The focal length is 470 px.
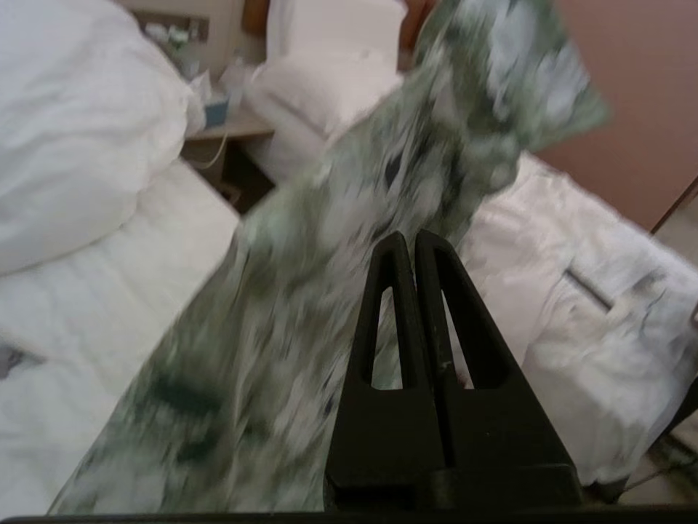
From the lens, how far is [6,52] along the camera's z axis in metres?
0.833

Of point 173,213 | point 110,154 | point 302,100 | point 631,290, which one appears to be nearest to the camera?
point 110,154

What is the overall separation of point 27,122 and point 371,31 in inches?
67.71

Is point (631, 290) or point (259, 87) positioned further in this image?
point (259, 87)

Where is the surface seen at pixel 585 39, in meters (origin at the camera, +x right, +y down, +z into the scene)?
(1.154, -1.083, 2.249)

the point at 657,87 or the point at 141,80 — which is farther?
the point at 657,87

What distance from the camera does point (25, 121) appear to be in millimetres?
818

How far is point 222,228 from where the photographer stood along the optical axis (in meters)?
1.134

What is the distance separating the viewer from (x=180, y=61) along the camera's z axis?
1778 millimetres

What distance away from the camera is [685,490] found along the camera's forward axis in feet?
5.314

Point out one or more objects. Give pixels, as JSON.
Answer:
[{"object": "blurred green cloth", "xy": [339, 276]}]

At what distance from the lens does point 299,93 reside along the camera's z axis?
5.602 ft

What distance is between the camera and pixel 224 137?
1.681 meters

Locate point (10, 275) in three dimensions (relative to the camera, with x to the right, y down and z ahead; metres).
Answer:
(-0.605, 0.025, 0.865)

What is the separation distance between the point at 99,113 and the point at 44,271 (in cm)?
31.8

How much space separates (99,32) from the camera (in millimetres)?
1038

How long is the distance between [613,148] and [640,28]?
0.551m

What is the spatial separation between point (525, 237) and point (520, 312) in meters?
0.222
